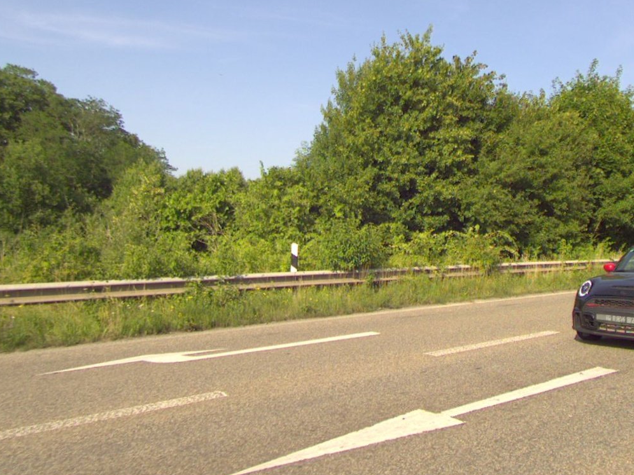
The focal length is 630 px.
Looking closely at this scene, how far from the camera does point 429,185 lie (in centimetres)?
1986

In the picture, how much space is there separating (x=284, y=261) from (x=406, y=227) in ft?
25.3

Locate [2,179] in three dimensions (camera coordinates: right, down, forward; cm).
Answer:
(-1827, -324, 3682)

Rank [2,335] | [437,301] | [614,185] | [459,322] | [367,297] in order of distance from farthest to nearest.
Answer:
[614,185], [437,301], [367,297], [459,322], [2,335]

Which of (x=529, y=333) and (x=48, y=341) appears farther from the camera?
(x=529, y=333)

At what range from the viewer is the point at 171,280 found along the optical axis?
34.9ft

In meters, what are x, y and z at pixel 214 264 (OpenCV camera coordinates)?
(-1.81, 0.47, 11.26)

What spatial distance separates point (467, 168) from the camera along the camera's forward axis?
2068 centimetres

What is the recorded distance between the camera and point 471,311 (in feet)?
40.0

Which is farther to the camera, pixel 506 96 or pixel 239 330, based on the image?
pixel 506 96

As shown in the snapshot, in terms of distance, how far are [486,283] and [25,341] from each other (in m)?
10.7

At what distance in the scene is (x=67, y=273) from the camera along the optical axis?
36.0 feet

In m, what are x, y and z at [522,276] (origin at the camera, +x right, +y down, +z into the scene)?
(5.71, 1.04, 17.53)

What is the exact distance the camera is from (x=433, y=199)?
20.0 m

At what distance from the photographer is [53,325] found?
891 centimetres

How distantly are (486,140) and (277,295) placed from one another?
12897 mm

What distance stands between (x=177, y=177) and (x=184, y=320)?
191 ft

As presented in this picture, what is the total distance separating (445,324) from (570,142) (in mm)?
17591

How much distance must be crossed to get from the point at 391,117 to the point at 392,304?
9.94 meters

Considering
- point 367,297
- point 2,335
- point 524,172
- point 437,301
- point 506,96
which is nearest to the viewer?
point 2,335

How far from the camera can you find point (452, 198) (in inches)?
796

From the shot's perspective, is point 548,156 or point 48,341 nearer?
point 48,341

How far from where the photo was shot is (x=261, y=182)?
1795 cm
